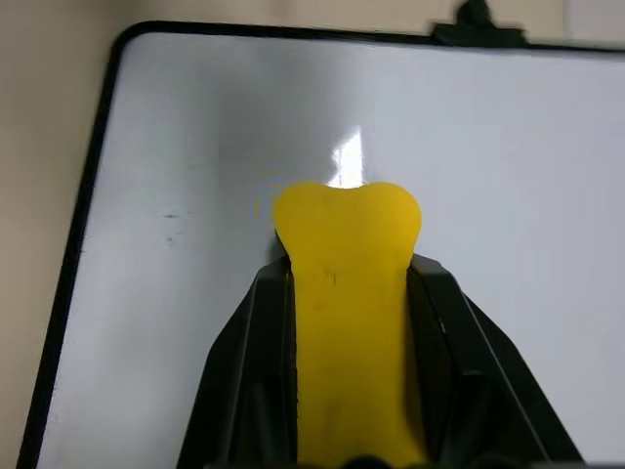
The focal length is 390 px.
- Estimate, in the real 3D scene, the distance from the surface at (536,60) to the surface at (176,384). In inches, please.
- Estimated: 6.1 in.
- How far back from the lens is the surface at (120,433)? In inches, please.
- Approximately 3.8 in.
- Give an estimate of the distance between the surface at (345,172) and the surface at (120,433). In inches, please.
- roughly 3.7 in
- Say the depth of the surface at (536,60). In inches, please.
- I'd say 5.3 in.
- Compute the depth of the surface at (379,410) in camera coordinates. In inches, please.
- Approximately 3.0 in.
- Does the surface at (499,55) fall at a range of less than 10 in from the camera? (Y/N)
- Y
